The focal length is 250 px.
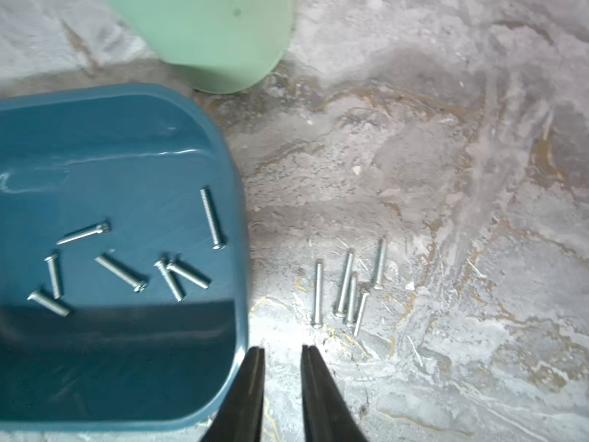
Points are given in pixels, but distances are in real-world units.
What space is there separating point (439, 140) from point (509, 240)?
8.0 cm

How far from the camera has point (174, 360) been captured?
0.18 meters

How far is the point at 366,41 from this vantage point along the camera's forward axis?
0.17 m

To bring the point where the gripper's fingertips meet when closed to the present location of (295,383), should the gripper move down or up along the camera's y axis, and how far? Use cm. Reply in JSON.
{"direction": "down", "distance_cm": 6.6}

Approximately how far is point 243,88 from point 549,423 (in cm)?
31.0

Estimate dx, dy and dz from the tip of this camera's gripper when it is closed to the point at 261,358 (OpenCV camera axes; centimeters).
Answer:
(-0.9, -0.5, -1.0)

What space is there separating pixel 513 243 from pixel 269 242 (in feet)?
0.56

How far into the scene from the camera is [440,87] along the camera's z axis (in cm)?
17.3

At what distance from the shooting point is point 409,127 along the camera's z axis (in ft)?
0.58

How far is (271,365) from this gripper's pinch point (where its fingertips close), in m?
0.11

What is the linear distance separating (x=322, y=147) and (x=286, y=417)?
0.634ft

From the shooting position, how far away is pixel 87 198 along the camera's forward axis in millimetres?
190

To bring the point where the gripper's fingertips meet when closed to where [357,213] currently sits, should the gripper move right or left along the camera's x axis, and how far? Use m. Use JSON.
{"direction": "right", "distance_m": 0.048}

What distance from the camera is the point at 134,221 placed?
0.19 meters

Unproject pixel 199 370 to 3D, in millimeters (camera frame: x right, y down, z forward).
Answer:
(-67, 98, 172)

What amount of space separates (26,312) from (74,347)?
0.166ft

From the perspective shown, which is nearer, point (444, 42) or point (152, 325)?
point (444, 42)

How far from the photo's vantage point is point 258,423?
0.07m

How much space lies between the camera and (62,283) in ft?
0.64

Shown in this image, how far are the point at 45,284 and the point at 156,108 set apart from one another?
178 mm

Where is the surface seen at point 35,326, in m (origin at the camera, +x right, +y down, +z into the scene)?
(-0.214, 0.082, 0.196)

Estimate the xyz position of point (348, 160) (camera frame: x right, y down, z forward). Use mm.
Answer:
(38, -41, 179)

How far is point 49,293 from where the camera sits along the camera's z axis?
0.20 metres
